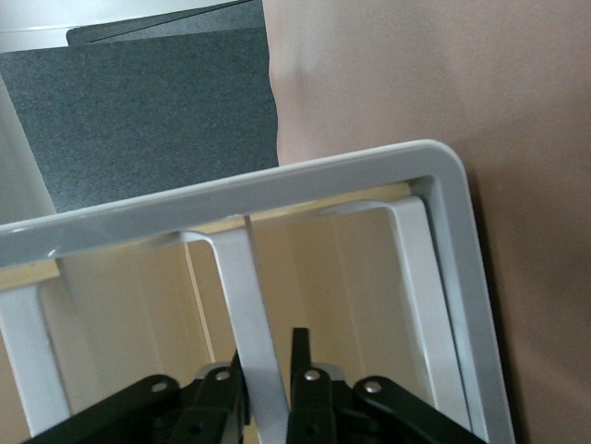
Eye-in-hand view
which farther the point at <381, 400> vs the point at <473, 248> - The point at <473, 248>.
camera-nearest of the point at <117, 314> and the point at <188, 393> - The point at <188, 393>.
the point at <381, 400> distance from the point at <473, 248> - 6.5 centimeters.
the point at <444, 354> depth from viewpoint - 13.7 centimeters.
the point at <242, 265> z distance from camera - 11.9 centimeters.
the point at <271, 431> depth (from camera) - 12.2 centimeters.
